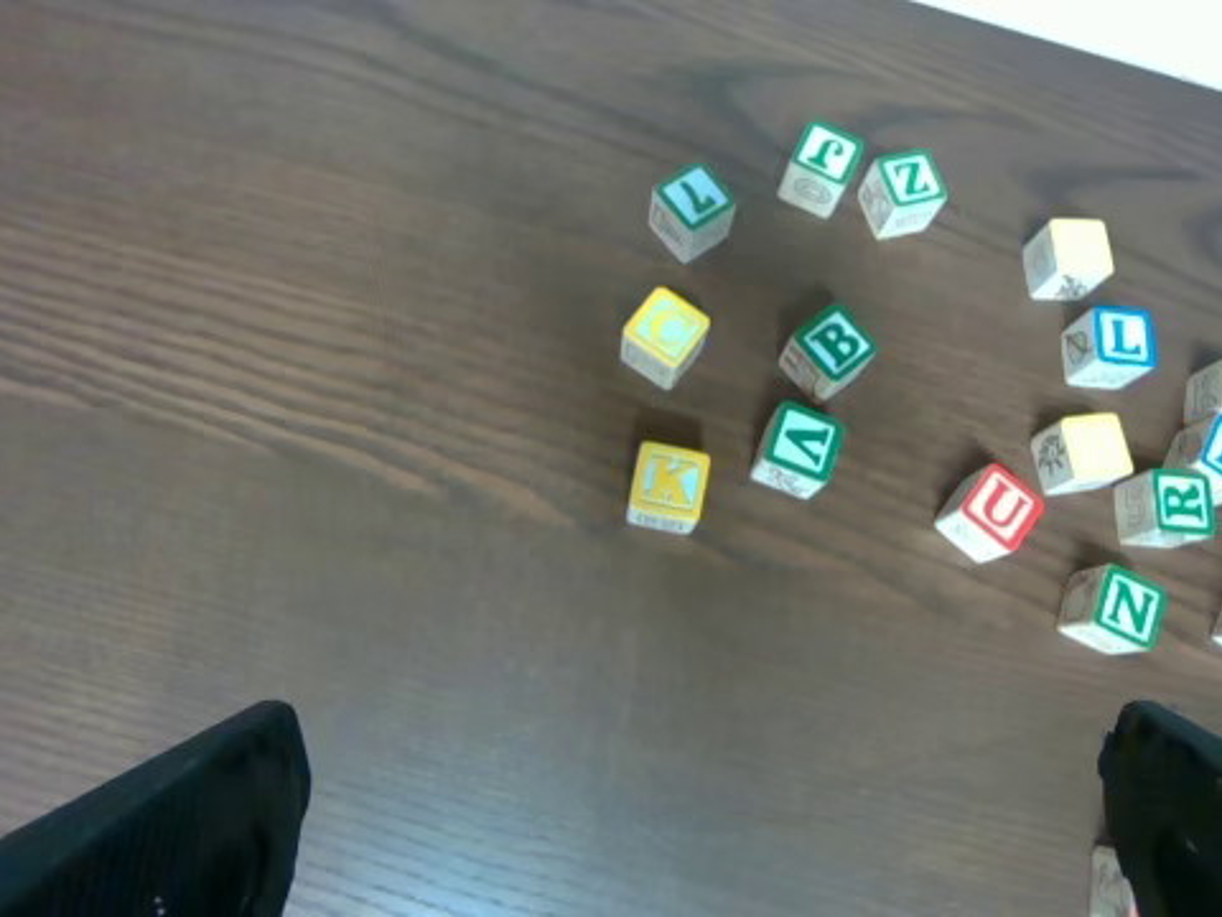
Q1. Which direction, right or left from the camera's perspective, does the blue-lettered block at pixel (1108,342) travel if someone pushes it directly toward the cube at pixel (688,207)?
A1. left

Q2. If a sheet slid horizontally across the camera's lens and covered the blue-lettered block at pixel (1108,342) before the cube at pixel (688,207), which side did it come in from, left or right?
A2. right

